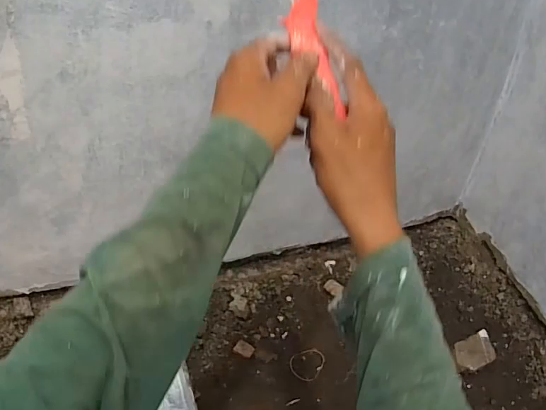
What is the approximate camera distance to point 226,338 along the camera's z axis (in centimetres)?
99.3

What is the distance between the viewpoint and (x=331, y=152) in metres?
0.312

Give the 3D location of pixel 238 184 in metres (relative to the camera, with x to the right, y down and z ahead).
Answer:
(-0.022, -0.013, 0.282)

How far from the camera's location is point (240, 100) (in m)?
0.297

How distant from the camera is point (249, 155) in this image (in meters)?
0.283

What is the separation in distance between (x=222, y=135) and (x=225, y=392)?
0.753 metres

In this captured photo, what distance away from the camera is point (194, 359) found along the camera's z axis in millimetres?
917

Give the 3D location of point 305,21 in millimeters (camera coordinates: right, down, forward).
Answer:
(35, -154, 353)

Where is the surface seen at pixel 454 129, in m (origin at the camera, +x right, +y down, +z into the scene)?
(0.547, -0.215, 1.196)

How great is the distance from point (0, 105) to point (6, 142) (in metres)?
0.072

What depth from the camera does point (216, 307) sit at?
1.060 m

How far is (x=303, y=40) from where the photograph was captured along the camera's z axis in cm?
35.0

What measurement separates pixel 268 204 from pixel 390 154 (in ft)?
2.613

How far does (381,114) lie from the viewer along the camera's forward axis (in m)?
0.326

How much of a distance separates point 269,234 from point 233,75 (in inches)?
32.37

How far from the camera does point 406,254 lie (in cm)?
30.3
